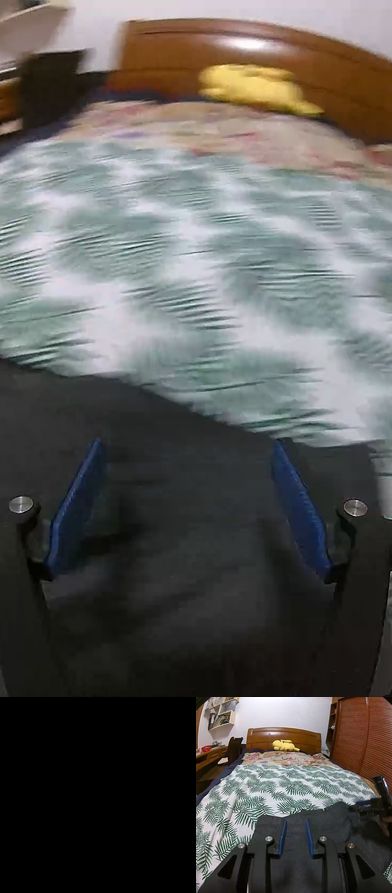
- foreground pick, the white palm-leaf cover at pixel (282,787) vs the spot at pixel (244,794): spot at pixel (244,794)
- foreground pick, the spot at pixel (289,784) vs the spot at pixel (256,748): spot at pixel (289,784)
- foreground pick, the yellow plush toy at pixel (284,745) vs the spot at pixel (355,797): spot at pixel (355,797)
